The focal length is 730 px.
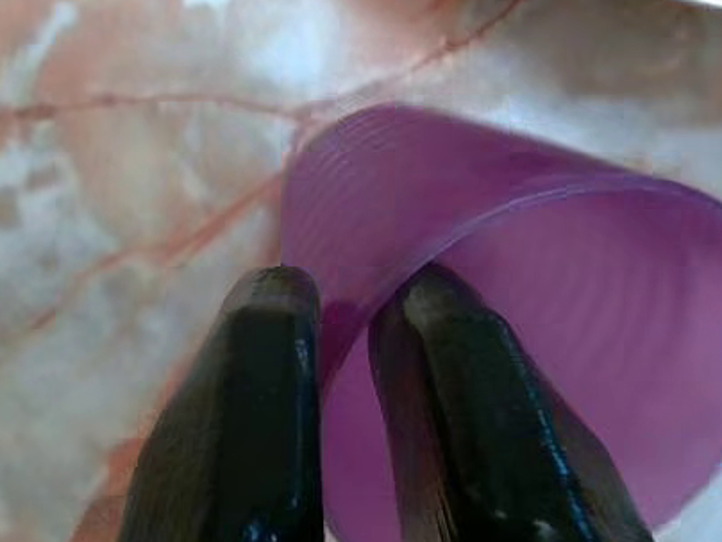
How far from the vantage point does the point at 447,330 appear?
0.078m

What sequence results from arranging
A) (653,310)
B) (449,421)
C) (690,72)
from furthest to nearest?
(690,72)
(653,310)
(449,421)

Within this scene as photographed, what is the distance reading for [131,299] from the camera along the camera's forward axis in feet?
0.651

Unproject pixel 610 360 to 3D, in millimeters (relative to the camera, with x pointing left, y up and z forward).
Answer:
(-51, -18, 157)

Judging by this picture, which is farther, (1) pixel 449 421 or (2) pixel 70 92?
(2) pixel 70 92

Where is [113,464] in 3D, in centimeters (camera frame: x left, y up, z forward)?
(6.8, -5.3, 19.6)

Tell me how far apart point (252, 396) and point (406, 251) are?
37 mm

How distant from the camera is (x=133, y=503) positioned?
64mm

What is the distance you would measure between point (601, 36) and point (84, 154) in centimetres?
14.6

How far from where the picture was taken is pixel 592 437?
70 millimetres

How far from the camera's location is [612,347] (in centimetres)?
15.6

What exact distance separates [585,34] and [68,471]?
184 mm

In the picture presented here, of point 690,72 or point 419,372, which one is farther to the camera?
point 690,72

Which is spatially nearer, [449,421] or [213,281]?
[449,421]

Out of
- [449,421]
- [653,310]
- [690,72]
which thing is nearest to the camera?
[449,421]

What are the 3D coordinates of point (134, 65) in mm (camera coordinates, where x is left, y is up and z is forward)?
(66, 60, 203)

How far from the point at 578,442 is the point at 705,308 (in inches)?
3.24

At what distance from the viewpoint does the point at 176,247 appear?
199 mm

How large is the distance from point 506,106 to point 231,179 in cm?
7.7

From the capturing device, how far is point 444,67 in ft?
0.651

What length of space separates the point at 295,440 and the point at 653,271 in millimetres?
103

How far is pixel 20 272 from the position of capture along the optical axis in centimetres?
20.1

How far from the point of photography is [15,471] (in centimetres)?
19.7
